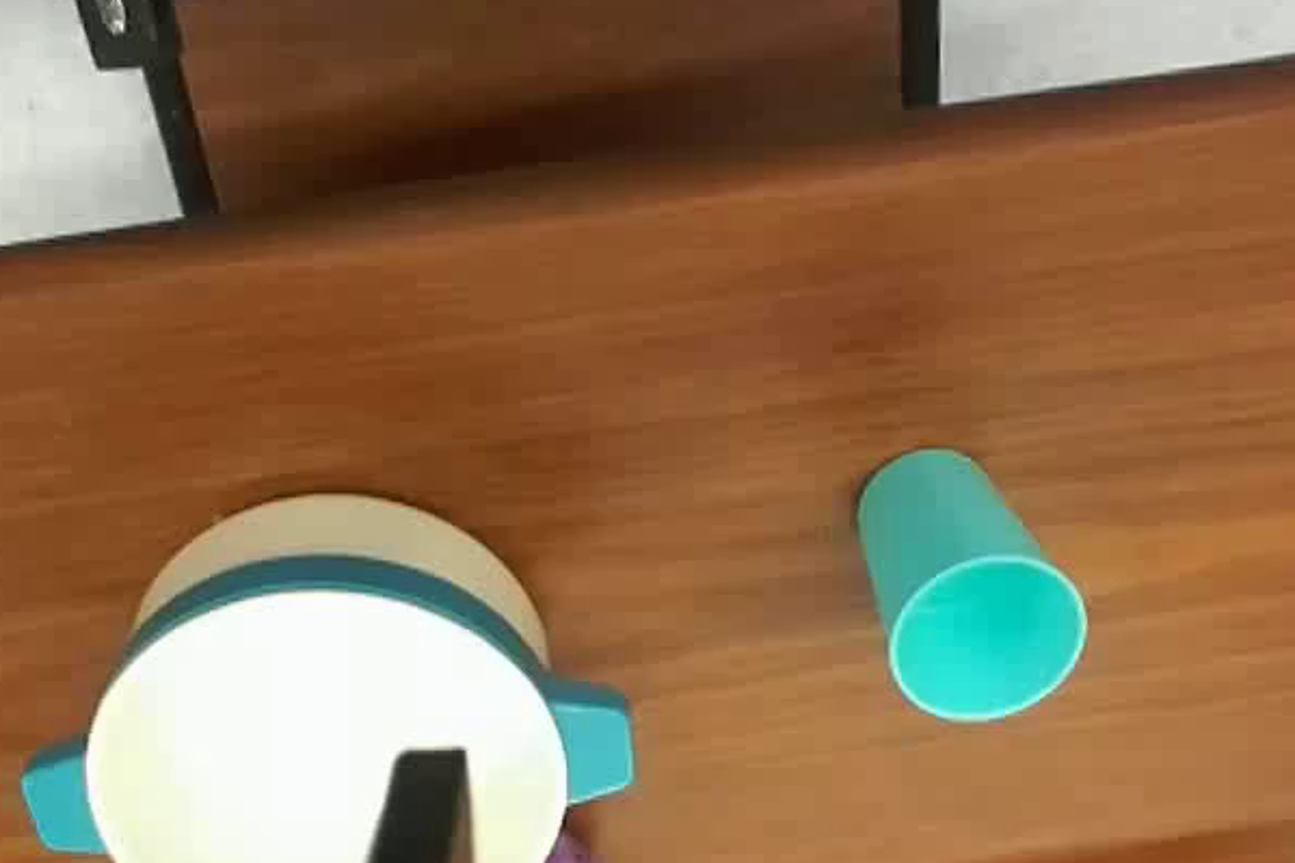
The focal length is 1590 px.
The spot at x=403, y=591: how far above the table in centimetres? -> 5.3 cm
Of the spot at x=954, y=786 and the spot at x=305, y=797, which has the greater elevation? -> the spot at x=305, y=797
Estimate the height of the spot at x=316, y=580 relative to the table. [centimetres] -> 5.4 cm
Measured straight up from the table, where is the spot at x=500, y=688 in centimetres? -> 6.1 cm
